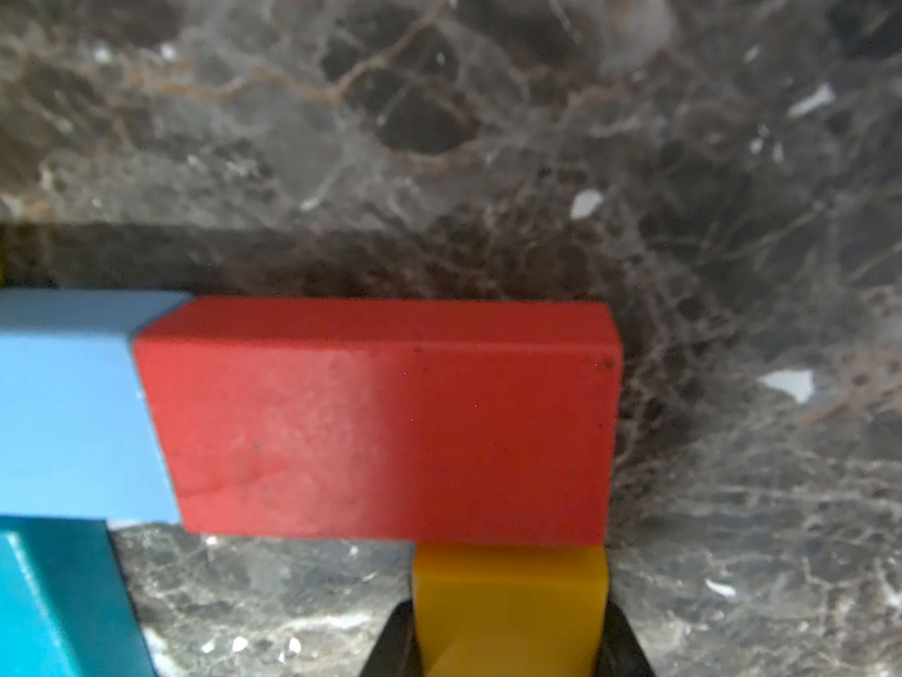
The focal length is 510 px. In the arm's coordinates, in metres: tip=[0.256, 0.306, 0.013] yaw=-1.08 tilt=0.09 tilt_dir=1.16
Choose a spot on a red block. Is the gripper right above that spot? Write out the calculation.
Red block: at (389, 421)
Going straight down, the gripper lands at: (505, 615)
Gap right in the image ~ -0.014 m
Gap up in the image ~ 0.048 m
Image right, in the arm's axes = (cos(yaw), sin(yaw)) = (cos(-1.08), sin(-1.08)) = (0.471, -0.882)
Image up, in the arm's axes = (-sin(yaw), cos(yaw)) = (0.882, 0.471)
Move = gap right * image right + gap up * image up = -0.014 * (0.471, -0.882) + 0.048 * (0.882, 0.471) = (0.036, 0.035) m
New position = tip + move = (0.256, 0.306) + (0.036, 0.035) = (0.292, 0.341) m
Distance to move = sqrt(0.036**2 + 0.035**2) = 0.050 m
Lined up (within 0.02 m)? 0.050 >= 0.02, so no
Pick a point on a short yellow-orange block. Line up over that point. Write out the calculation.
Short yellow-orange block: at (509, 616)
Going straight down, the gripper lands at: (505, 615)
Gap right in the image ~ 0.001 m
Gap up in the image ~ 0.015 m
Image right, in the arm's axes = (cos(yaw), sin(yaw)) = (cos(-1.08), sin(-1.08)) = (0.471, -0.882)
Image up, in the arm's axes = (-sin(yaw), cos(yaw)) = (0.882, 0.471)
Move = gap right * image right + gap up * image up = 0.001 * (0.471, -0.882) + 0.015 * (0.882, 0.471) = (0.014, 0.006) m
New position = tip + move = (0.256, 0.306) + (0.014, 0.006) = (0.270, 0.312) m
Distance to move = sqrt(0.014**2 + 0.006**2) = 0.015 m
Lined up before moving (within 0.02 m)? 0.015 < 0.02, so yes
